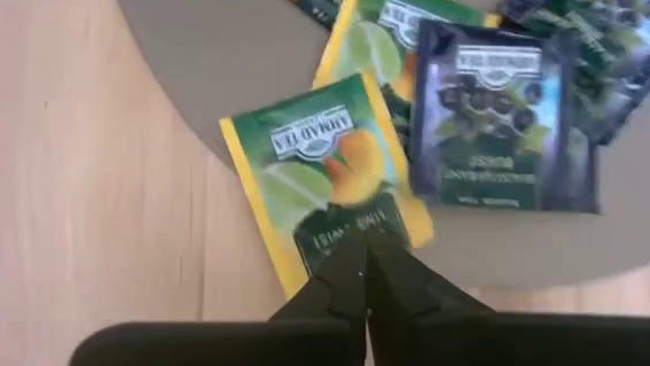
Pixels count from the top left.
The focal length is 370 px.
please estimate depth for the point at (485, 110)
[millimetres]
149 millimetres
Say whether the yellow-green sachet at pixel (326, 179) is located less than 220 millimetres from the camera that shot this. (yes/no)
Yes
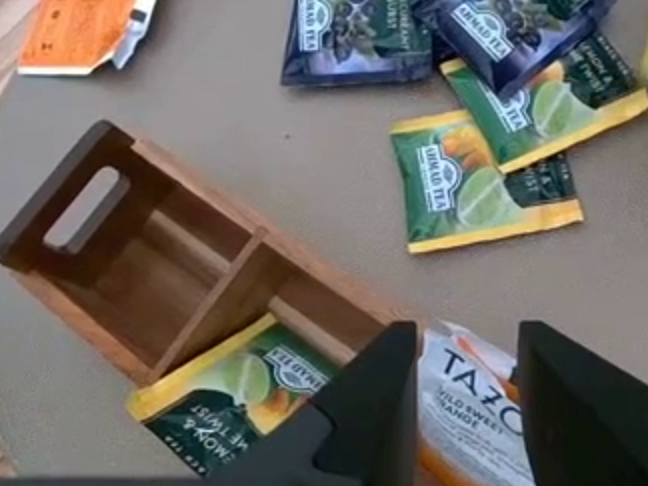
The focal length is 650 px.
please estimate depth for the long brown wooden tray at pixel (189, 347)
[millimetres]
254 millimetres
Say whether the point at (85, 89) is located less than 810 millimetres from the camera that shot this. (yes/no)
Yes
